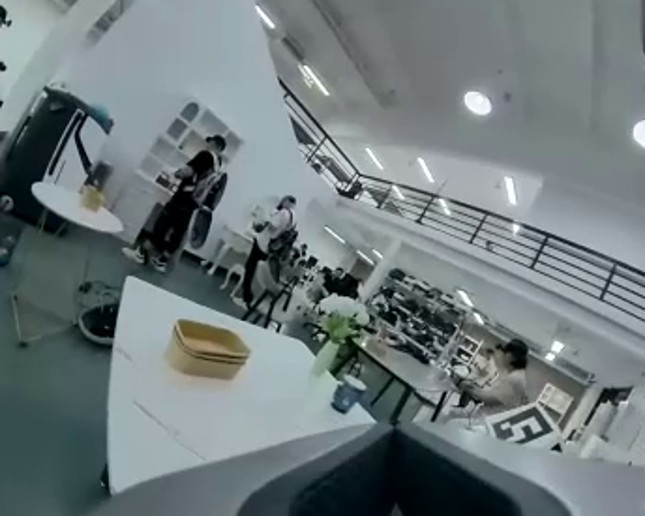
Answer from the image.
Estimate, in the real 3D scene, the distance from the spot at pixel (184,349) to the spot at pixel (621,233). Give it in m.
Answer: 5.75 m
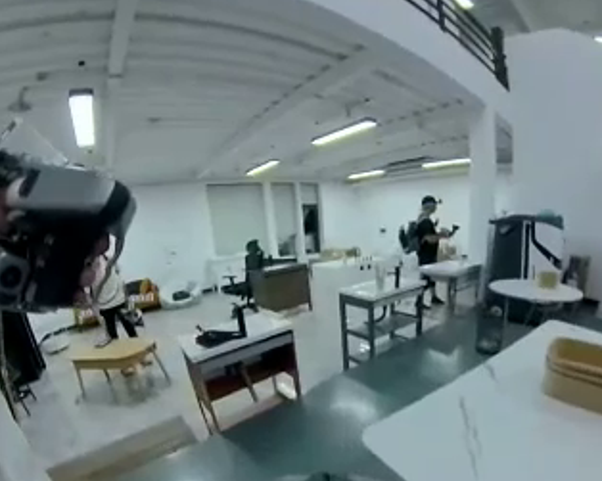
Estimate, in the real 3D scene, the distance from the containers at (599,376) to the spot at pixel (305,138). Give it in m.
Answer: 5.33 m
